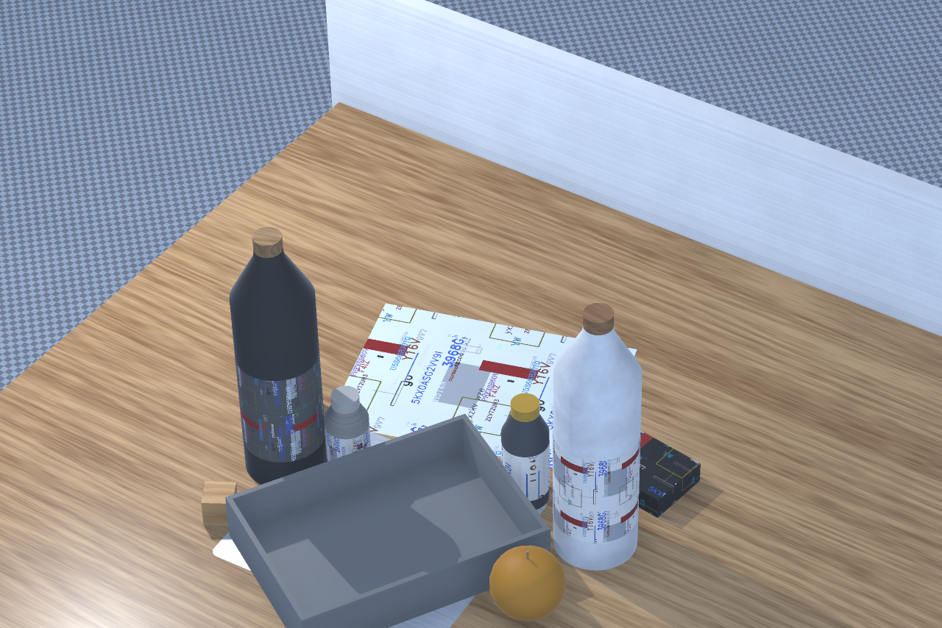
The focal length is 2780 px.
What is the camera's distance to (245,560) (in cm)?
288.0

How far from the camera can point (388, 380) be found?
10.140ft

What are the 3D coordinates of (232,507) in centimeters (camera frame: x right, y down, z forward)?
(-24.5, 19.9, 286.3)

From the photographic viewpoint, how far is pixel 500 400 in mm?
3062

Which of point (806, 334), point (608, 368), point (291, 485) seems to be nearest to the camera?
point (608, 368)

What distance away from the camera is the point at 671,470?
2.93m

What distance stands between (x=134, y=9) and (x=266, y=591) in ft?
6.89

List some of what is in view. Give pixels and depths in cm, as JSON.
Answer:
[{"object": "bottle", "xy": [346, 423], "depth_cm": 292.2}, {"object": "bin", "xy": [384, 529], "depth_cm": 290.8}]

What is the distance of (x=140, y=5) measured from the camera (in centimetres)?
475.2

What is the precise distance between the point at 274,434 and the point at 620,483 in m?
0.38

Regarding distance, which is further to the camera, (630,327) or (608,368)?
(630,327)

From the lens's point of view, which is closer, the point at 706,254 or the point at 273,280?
the point at 273,280

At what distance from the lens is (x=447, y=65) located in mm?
3341

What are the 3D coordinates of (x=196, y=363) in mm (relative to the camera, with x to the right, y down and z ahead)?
(-307, 56, 3119)

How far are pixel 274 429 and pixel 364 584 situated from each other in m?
0.19

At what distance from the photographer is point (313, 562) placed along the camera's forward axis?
287.4cm

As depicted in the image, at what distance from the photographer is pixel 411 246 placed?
3.27 metres

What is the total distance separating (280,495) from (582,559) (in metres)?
0.32
